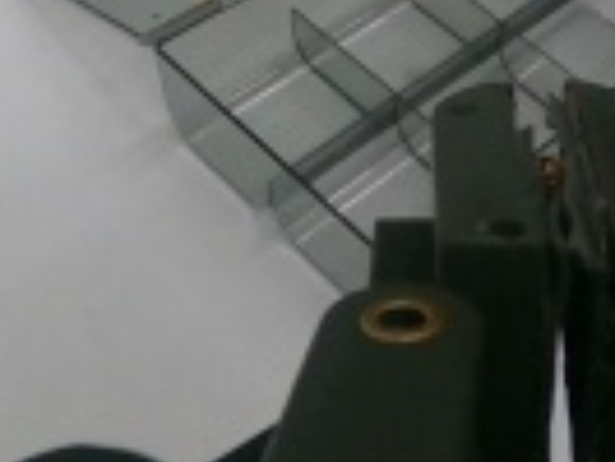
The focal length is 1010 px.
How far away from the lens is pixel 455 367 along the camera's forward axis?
0.072 meters

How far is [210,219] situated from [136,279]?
3.5cm

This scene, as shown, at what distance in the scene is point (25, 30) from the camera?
43.2 cm

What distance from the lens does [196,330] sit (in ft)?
1.152

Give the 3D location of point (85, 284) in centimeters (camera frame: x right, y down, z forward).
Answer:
(-7.4, 1.8, 36.2)

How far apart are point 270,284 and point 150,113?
9.2 cm

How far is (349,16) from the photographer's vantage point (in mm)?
422

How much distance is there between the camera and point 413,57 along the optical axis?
413 mm

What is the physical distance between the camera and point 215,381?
340mm

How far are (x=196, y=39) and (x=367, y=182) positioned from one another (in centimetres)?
8.1

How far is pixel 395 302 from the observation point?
80mm

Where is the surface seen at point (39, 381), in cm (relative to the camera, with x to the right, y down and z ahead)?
(-8.4, 4.8, 34.2)

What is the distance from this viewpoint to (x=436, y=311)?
78mm

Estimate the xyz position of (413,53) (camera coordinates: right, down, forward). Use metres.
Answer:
(0.045, -0.074, 0.415)

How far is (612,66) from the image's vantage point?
0.414 meters

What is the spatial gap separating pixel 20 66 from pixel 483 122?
1.126 ft
